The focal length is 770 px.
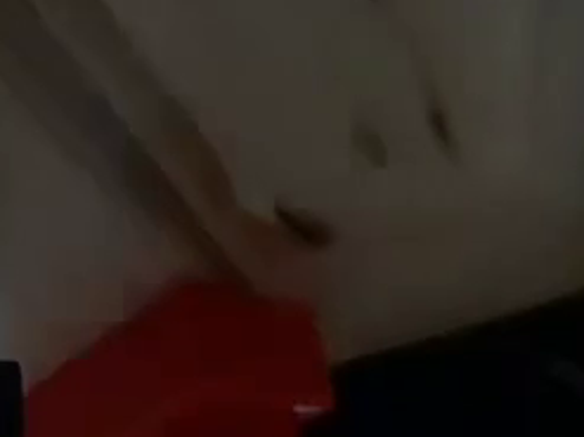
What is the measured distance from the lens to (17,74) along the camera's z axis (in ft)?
0.26

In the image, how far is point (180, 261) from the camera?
0.379 feet

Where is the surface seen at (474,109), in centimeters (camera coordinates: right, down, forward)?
(2.3, -1.4, 10.1)

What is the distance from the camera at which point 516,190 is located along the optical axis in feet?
0.39

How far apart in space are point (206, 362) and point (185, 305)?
10 millimetres

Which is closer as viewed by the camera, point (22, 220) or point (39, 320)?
point (22, 220)

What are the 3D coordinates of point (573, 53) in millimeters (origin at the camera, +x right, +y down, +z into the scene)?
(33, -20, 97)

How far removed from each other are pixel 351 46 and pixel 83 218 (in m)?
0.04

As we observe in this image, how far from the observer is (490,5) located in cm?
8.7

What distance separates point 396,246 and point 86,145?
0.06m

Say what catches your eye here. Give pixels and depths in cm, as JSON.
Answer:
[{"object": "red block", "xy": [178, 419], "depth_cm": 11.4}]

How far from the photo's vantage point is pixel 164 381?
116 mm

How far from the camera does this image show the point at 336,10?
82mm

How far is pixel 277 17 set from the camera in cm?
8.1

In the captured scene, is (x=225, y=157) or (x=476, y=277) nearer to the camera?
(x=225, y=157)

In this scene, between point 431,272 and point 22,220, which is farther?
point 431,272

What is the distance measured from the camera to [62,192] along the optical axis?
0.316ft
